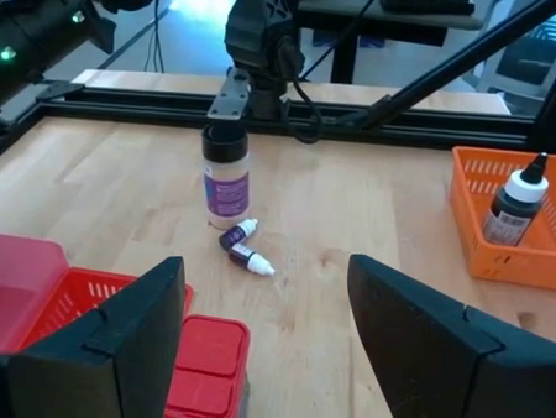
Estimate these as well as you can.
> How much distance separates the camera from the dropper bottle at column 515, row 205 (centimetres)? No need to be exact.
Approximately 34 centimetres.
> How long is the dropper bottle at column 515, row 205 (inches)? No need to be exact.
About 4 inches, I think.
